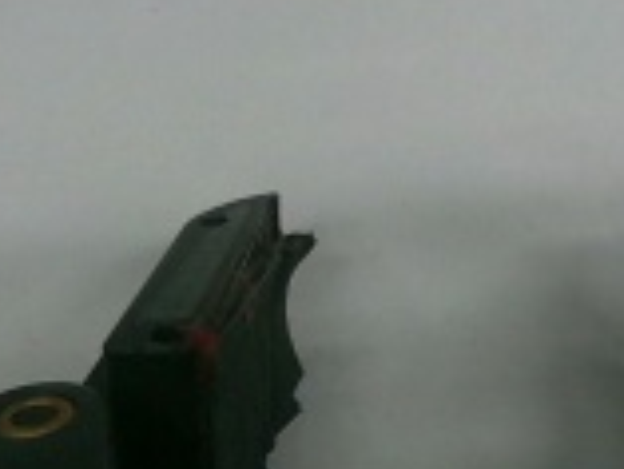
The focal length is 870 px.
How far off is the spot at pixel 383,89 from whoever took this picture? 5 in
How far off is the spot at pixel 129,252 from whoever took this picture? 5 in
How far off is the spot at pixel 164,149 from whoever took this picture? 5 in
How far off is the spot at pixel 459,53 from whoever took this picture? 5 in
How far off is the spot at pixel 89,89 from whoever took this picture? 5 in
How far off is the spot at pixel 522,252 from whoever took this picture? 5 in
